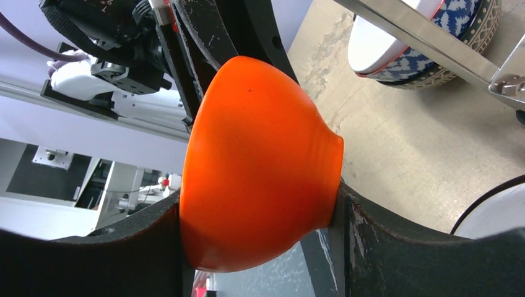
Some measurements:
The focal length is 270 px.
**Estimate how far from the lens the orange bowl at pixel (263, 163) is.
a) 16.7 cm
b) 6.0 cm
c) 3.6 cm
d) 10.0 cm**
d)

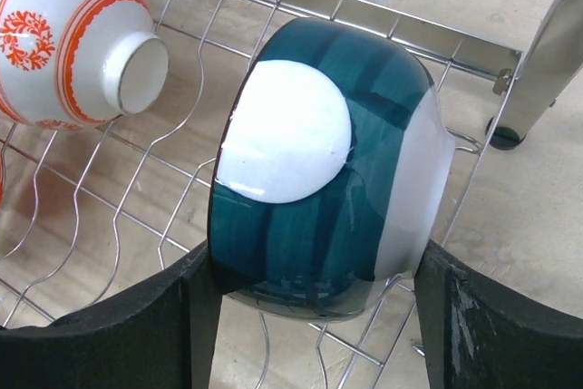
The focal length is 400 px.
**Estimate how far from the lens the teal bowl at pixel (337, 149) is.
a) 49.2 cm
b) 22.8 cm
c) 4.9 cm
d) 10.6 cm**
d)

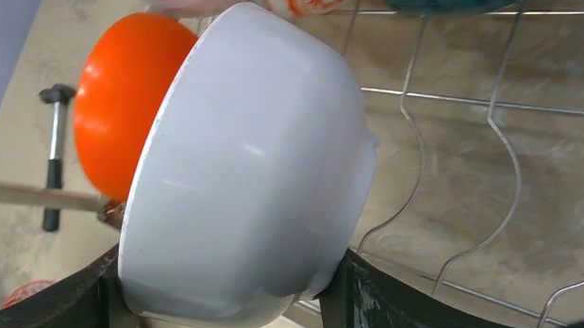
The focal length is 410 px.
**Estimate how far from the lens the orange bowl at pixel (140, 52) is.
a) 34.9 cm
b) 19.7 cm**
b)

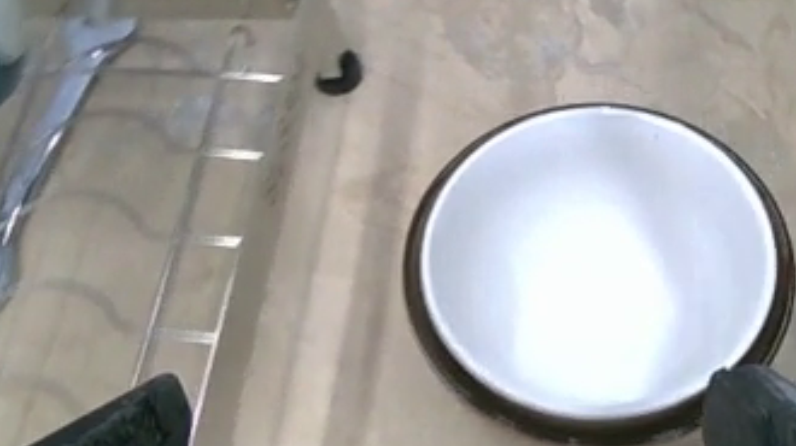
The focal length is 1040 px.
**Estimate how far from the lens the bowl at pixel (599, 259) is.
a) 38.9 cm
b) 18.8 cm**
a)

